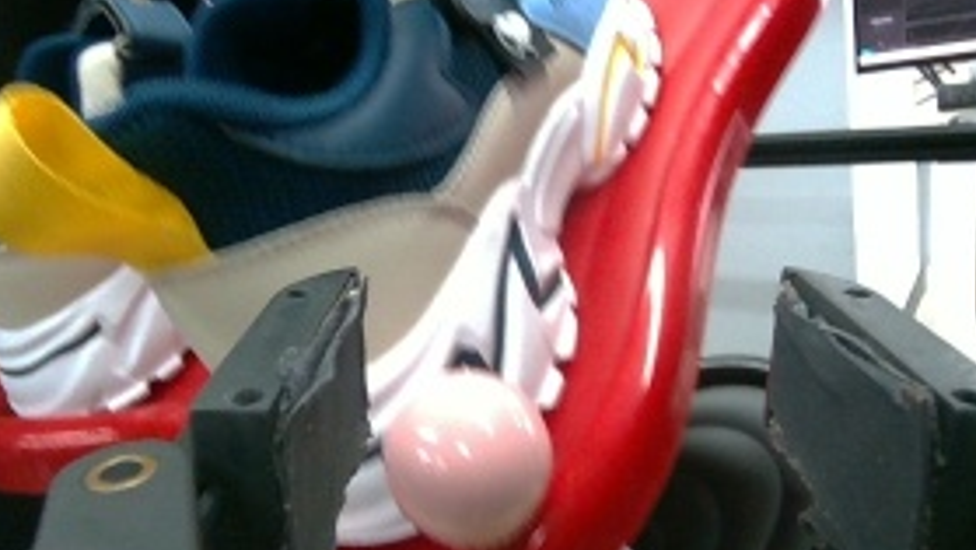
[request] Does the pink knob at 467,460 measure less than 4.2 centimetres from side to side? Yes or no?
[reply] Yes.
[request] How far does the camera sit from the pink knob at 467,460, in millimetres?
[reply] 128 millimetres.
